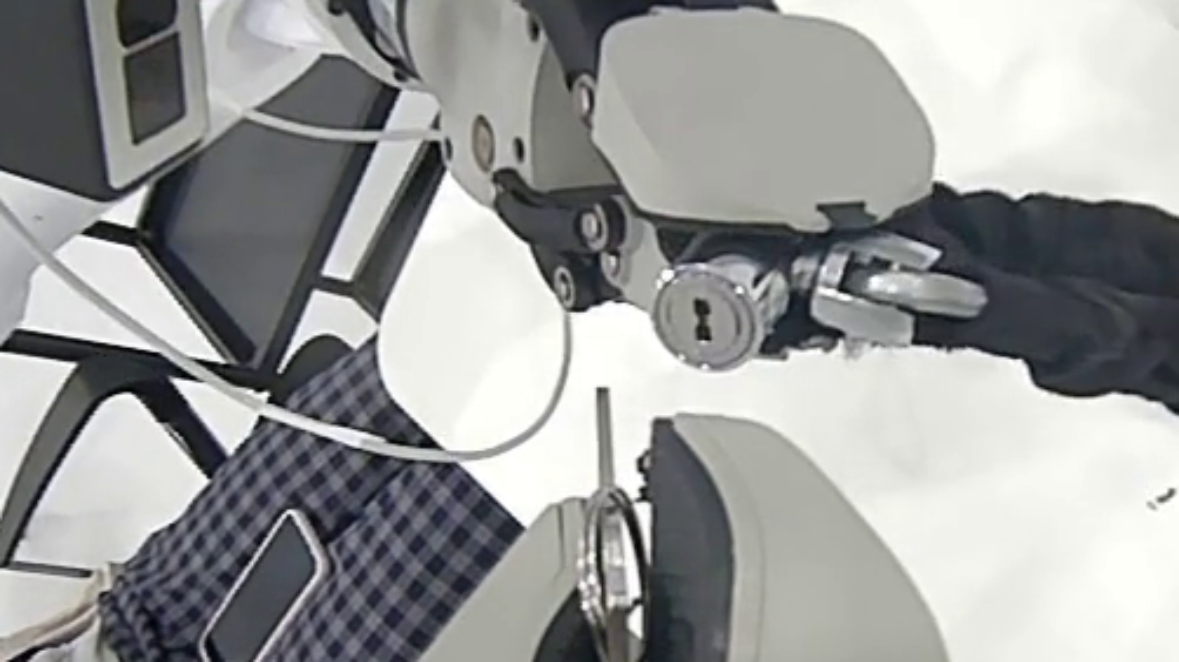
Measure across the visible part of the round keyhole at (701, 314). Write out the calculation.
Actual size ≈ 1.8 cm
Endpoints: (665, 278), (746, 360)
Size in pixels = sqrt((746 - 665)^2 + (360 - 278)^2) = 115 px
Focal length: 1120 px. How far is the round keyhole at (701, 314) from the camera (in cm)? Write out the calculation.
Depth = focal length * actual size / size in pixels = 1120 * 1.8 / 115 = 17.5 cm
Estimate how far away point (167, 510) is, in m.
2.09
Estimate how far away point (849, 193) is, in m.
0.18
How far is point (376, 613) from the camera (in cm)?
79.4
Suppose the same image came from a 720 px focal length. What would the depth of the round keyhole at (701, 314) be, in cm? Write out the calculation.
Depth = focal length * actual size / size in pixels = 720 * 1.8 / 115 = 11.3 cm
